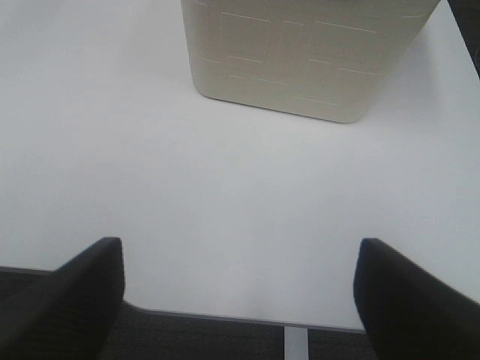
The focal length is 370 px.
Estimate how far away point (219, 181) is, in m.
0.336
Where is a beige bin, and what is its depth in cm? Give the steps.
Location: (300, 52)
Edges: (189, 61), (396, 61)
Span in pixels = 396 - 189 = 207 px
Real span: about 17.9 cm
Distance = focal length * real span / span in pixels = 370 * 17.9 / 207 = 32.0 cm
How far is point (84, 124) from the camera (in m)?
0.364
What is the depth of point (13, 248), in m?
0.286
